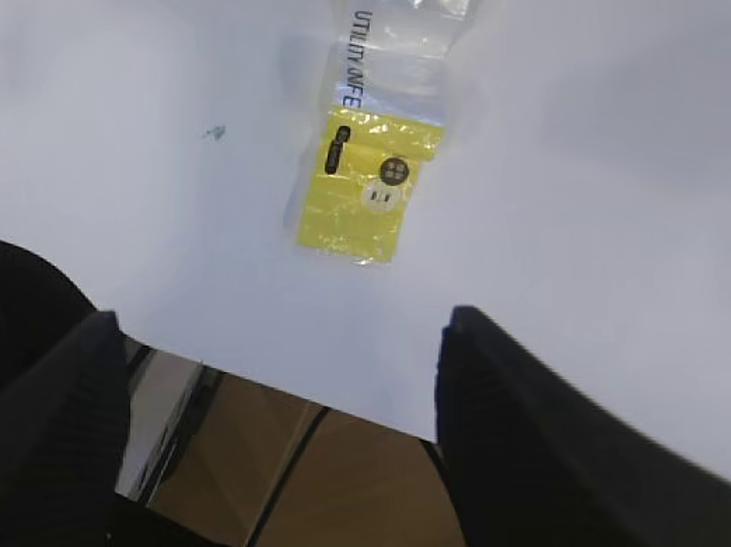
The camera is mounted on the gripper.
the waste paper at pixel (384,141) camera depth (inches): 9.3
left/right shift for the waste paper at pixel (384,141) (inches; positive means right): 1.5
